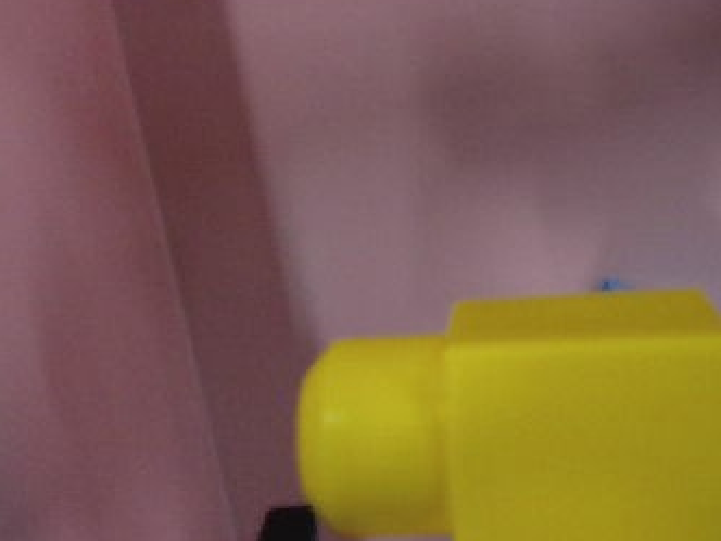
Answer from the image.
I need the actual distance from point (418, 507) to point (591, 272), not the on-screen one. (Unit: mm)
109

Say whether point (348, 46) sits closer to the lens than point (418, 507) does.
No.

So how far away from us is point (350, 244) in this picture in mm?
241

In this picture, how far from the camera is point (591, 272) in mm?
237

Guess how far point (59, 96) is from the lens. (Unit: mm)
207

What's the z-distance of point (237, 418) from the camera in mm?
250

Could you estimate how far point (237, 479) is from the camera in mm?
253

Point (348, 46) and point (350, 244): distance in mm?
47

